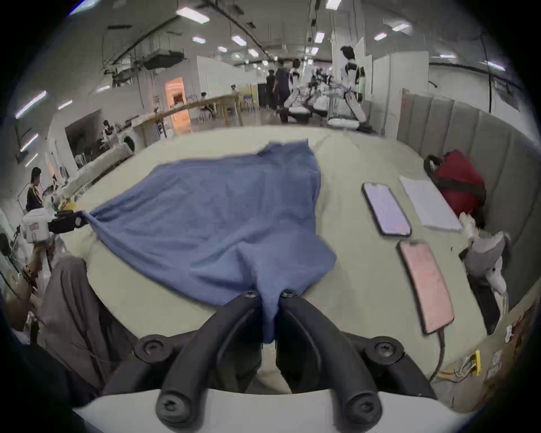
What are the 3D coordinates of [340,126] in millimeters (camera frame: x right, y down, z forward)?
(1004, -1296, 1922)

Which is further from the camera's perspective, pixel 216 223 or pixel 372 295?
pixel 216 223

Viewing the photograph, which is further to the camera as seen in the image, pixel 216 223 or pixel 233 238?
pixel 216 223

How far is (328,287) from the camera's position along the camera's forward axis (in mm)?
189

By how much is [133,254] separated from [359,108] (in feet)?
9.016

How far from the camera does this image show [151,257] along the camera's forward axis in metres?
0.214

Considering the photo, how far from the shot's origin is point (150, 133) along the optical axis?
80.30 inches

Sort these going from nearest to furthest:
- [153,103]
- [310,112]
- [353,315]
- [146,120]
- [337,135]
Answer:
[353,315] < [337,135] < [146,120] < [310,112] < [153,103]

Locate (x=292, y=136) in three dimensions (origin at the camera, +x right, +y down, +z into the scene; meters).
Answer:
(0.109, -0.395, 0.718)

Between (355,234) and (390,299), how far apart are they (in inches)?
4.94

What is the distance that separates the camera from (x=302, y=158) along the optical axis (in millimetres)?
433

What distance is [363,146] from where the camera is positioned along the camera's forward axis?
598mm

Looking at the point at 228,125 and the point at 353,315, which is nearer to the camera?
the point at 353,315

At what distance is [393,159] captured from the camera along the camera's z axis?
1.583ft

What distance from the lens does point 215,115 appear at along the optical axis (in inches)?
217.61

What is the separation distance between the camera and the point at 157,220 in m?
0.291

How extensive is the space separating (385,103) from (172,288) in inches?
145.84

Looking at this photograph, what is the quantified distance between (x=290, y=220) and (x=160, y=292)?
0.236 m

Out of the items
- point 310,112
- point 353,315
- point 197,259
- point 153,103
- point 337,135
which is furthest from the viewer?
point 153,103

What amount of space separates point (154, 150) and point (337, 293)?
1327mm

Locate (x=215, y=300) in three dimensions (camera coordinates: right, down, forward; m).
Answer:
(-0.064, 0.096, 0.161)

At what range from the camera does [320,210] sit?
11.80 inches

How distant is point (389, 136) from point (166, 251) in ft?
11.224
